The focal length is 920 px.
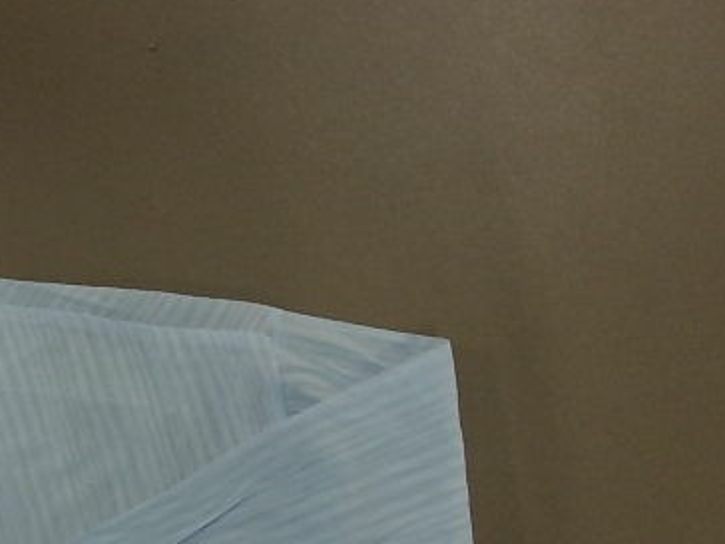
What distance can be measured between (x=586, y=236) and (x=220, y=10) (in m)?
0.16

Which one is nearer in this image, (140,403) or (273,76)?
(140,403)

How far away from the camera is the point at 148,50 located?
1.171ft

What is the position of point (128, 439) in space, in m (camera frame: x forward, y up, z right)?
(0.325, -0.061, -0.085)

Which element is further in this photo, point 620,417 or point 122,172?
point 122,172

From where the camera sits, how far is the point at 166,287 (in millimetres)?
337

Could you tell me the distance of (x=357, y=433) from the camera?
315 millimetres

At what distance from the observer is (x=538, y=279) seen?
328 mm

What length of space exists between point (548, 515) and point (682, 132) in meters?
0.14

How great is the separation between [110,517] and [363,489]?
0.303 ft

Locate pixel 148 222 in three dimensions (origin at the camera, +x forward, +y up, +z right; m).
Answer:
(0.343, 0.019, -0.080)

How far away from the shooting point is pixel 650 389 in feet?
1.04

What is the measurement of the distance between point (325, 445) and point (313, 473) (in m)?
0.01

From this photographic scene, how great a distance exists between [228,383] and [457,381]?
81mm

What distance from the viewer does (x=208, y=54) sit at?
35.5cm

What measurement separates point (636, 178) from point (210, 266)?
0.500 feet

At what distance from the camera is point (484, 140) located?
34.0 cm

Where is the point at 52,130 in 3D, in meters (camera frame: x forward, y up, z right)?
(0.353, 0.055, -0.120)

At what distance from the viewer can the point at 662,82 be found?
13.41 inches

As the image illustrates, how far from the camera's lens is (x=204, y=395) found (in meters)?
0.33

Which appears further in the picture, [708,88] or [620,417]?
[708,88]
